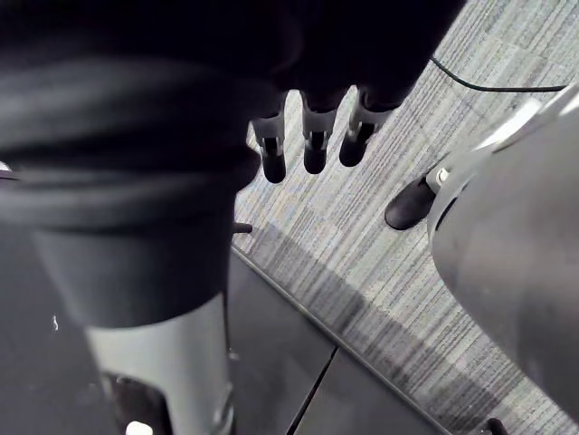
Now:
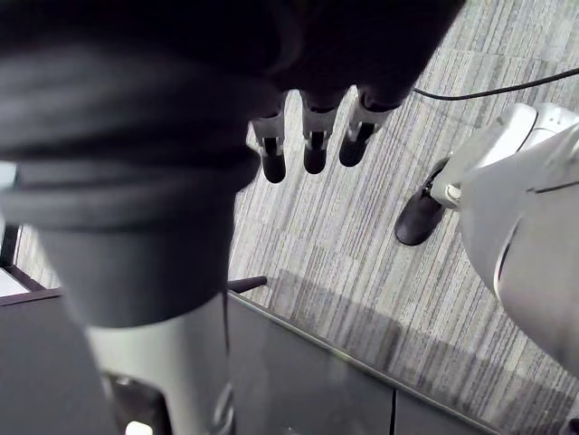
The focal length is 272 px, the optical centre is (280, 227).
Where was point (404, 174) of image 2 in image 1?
[411, 158]
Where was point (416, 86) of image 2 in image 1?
[449, 70]
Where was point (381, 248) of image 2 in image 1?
[367, 225]
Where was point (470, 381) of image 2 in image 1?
[412, 363]
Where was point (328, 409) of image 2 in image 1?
[272, 344]
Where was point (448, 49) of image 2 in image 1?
[494, 37]
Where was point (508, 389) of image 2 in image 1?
[444, 377]
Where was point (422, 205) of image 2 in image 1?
[417, 191]
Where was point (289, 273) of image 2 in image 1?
[275, 228]
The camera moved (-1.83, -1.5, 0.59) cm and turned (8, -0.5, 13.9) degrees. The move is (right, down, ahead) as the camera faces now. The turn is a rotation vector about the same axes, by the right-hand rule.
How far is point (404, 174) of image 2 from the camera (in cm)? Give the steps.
Match in image 1: (411, 158)
Lens distortion: small
Without the rotation = (411, 158) rotated by (-8, 0.5, -13.9) degrees = (394, 168)
Shift in x = 394 - 404 = -10 px
Pixels from centre = 394 - 280 = 114 px
Depth = (focal length · move right - pixels from centre · move ahead) / shift = (272 · (-1.83) - 114 · 0.59) / (-10) = (-497.76 - 67.26) / (-10) = -565.02 / (-10) = 56.5 cm
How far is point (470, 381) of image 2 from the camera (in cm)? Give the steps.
Match in image 1: (412, 363)
Lens distortion: small
Without the rotation = (412, 363) rotated by (-8, 0.5, -13.9) degrees = (461, 374)
Shift in x = 461 - 470 = -9 px, too small to triangulate
Depth ≈ 52.4 cm
